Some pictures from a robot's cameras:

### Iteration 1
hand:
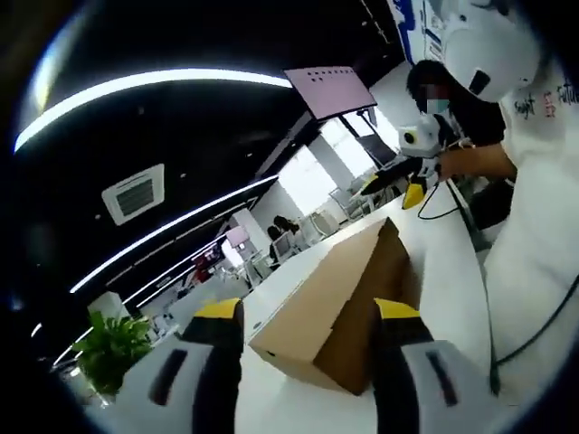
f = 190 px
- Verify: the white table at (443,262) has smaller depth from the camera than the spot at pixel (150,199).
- Yes
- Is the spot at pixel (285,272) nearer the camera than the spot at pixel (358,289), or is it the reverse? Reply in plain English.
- From the camera's viewpoint, the closer of the spot at pixel (285,272) and the spot at pixel (358,289) is the spot at pixel (358,289).
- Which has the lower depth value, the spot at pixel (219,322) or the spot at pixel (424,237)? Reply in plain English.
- The spot at pixel (219,322) and the spot at pixel (424,237) differ in depth, and the closer of them is the spot at pixel (219,322).

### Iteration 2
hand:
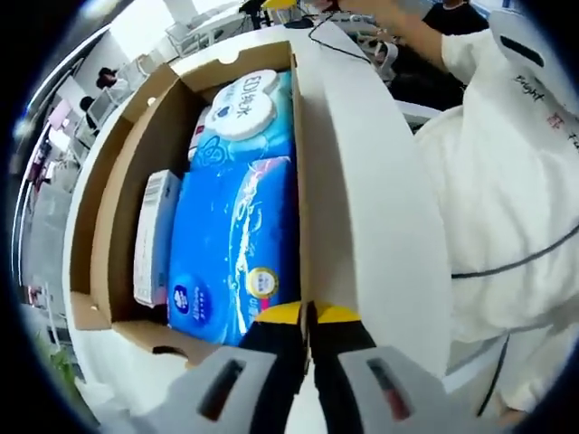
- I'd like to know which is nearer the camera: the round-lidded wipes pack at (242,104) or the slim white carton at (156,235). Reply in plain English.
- Between the round-lidded wipes pack at (242,104) and the slim white carton at (156,235), the one that comes first in depth is the slim white carton.
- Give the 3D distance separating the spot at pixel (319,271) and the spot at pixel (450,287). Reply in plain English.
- The real-world distance between the spot at pixel (319,271) and the spot at pixel (450,287) is approximately 0.134m.
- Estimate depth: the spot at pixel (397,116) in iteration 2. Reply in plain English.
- The distance between the lens and the spot at pixel (397,116) in iteration 2 is 0.201m.
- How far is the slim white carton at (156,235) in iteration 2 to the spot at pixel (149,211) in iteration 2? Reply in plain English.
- The segment joining the slim white carton at (156,235) in iteration 2 and the spot at pixel (149,211) in iteration 2 has a length of 0.024m.
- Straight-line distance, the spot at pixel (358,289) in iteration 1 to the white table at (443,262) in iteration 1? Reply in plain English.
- The segment joining the spot at pixel (358,289) in iteration 1 and the white table at (443,262) in iteration 1 has a length of 0.173m.
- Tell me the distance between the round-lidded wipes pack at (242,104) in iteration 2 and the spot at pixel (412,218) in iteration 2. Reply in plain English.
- The actual distance between the round-lidded wipes pack at (242,104) in iteration 2 and the spot at pixel (412,218) in iteration 2 is close to 0.191m.
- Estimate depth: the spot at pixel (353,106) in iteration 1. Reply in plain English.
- The distance from the camera to the spot at pixel (353,106) in iteration 1 is 0.956m.
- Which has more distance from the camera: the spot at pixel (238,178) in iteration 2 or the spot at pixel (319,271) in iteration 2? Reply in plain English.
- Of the spot at pixel (319,271) in iteration 2 and the spot at pixel (238,178) in iteration 2, the more remote from the camera is the spot at pixel (319,271) in iteration 2.
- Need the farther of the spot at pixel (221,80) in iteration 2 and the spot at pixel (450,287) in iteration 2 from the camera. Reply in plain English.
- For the spot at pixel (221,80) in iteration 2 versus the spot at pixel (450,287) in iteration 2, the deeper object is the spot at pixel (221,80) in iteration 2.
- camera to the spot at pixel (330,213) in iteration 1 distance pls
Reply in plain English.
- The spot at pixel (330,213) in iteration 1 sits 5.741m from the camera.
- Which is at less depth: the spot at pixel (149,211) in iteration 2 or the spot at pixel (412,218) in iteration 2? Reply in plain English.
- Of the spot at pixel (149,211) in iteration 2 and the spot at pixel (412,218) in iteration 2, nearest the camera position is the spot at pixel (149,211) in iteration 2.
